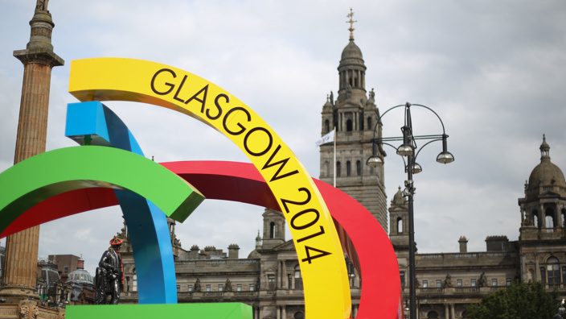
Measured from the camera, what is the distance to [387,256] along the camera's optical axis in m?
15.7

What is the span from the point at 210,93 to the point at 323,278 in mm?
4160

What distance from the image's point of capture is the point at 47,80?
116 ft

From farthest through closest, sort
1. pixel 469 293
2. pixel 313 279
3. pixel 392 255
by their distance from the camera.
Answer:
pixel 469 293 > pixel 392 255 > pixel 313 279

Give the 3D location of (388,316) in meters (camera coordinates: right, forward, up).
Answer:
(2.08, 14.59, -3.09)

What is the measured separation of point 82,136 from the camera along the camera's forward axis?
14789 millimetres

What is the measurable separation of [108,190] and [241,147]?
4.70 meters

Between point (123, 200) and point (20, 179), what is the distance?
2.46 metres

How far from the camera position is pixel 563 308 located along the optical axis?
69.7ft

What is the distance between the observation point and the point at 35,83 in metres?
35.0

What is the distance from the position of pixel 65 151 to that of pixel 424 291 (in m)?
70.0

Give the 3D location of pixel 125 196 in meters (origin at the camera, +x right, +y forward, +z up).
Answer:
(-3.43, 16.03, -0.79)

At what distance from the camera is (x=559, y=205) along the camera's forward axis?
79868 millimetres

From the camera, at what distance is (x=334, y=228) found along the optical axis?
46.0ft

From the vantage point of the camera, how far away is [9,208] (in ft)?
47.6

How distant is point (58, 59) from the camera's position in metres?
35.7

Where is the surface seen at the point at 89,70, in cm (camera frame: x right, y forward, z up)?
(-388, 1478, 178)

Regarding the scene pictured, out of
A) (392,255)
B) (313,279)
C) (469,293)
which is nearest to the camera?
(313,279)

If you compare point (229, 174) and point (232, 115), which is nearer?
point (232, 115)

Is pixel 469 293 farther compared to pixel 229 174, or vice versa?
pixel 469 293

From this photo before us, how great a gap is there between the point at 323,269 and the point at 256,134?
2.86 m

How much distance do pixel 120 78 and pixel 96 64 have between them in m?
0.58
